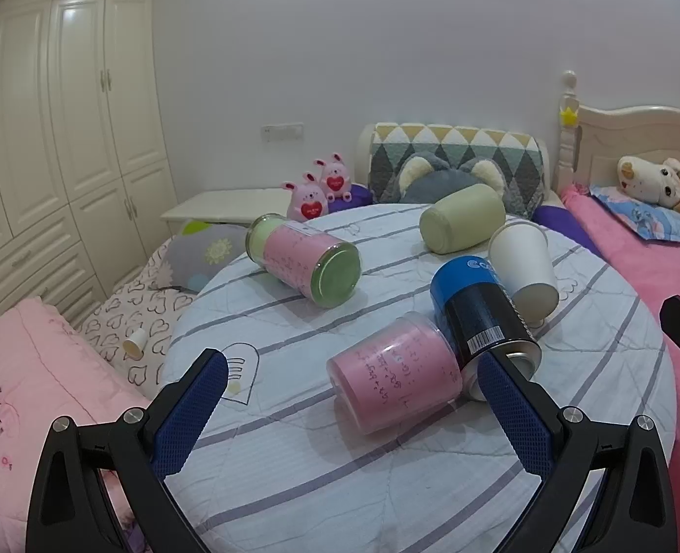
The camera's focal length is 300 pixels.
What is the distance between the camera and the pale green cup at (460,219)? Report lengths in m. 0.337
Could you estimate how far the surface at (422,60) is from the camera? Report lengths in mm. 937
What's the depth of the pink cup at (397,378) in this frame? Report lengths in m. 0.161
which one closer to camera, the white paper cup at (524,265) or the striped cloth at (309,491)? striped cloth
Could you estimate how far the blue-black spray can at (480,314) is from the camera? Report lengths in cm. 18.7
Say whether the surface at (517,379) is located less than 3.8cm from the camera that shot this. No
